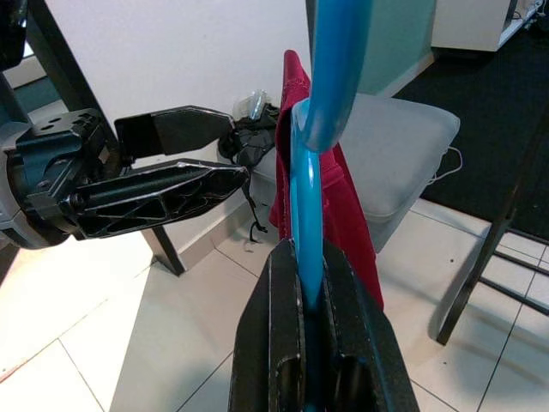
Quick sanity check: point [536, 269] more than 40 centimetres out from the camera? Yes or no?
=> Yes
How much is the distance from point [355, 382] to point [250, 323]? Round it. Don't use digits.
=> Two centimetres
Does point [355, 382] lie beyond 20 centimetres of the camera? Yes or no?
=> No
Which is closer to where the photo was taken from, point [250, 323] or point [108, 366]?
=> Point [250, 323]
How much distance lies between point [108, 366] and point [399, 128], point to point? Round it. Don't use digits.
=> One hundred ten centimetres
